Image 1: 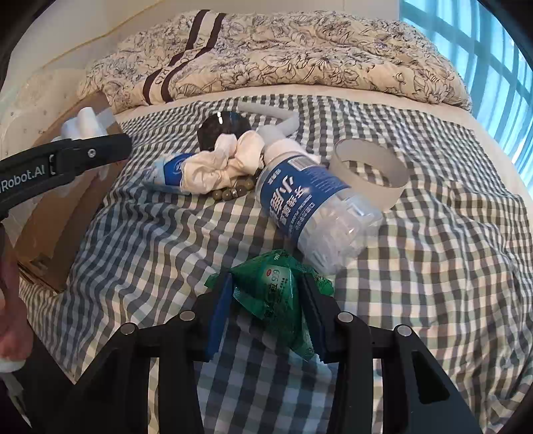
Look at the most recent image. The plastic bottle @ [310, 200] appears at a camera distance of 128mm.
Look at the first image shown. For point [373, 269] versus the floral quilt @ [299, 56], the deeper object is the floral quilt @ [299, 56].
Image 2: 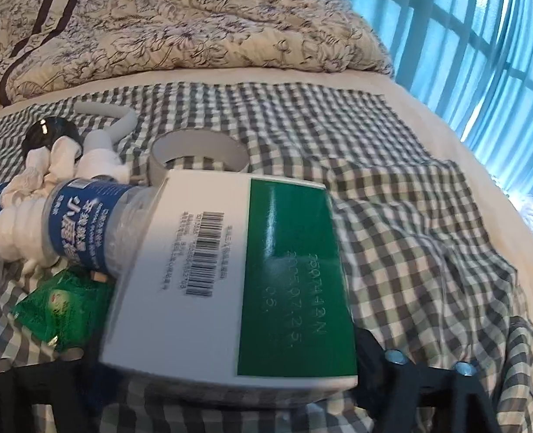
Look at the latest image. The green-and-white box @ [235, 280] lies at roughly 88mm from the camera.
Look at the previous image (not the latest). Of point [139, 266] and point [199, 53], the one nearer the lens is point [139, 266].
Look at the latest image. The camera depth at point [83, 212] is 130mm.
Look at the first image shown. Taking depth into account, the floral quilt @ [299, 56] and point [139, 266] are 534mm apart.
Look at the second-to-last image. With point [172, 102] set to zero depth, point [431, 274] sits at -358mm.
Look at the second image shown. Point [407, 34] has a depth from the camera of 1221mm.
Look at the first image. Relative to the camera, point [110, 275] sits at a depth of 163mm.
